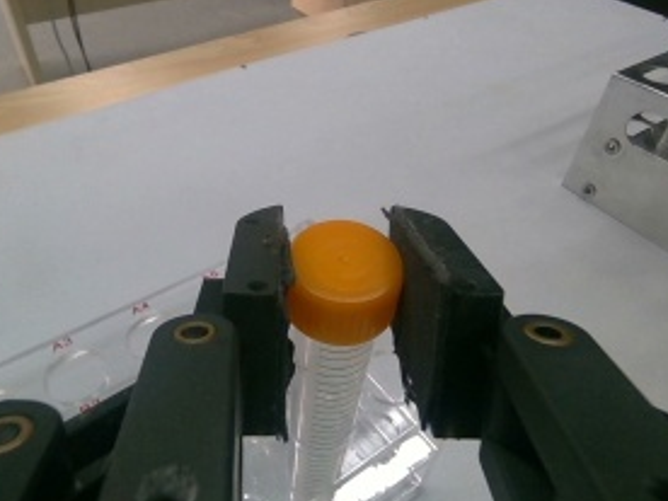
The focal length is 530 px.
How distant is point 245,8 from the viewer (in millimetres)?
2254

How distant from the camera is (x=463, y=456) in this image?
0.207m

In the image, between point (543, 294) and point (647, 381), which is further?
point (543, 294)

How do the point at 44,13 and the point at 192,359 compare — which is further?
the point at 44,13

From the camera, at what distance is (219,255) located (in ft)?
0.893

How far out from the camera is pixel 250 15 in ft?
7.210

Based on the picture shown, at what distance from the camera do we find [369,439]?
0.204m

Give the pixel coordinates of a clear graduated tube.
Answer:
(327,390)

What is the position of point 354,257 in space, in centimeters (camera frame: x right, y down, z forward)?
(0.3, 0.1, 8.7)

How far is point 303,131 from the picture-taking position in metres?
0.360

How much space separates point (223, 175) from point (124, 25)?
212.7 centimetres

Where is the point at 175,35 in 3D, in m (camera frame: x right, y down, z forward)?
(-0.636, -0.864, 2.039)

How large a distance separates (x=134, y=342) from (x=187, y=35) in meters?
2.095

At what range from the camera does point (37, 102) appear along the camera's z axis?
40.4 cm

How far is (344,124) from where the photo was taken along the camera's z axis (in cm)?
37.0

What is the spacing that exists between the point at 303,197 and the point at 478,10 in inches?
13.26

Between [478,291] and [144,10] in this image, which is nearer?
[478,291]

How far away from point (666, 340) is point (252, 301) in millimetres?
246
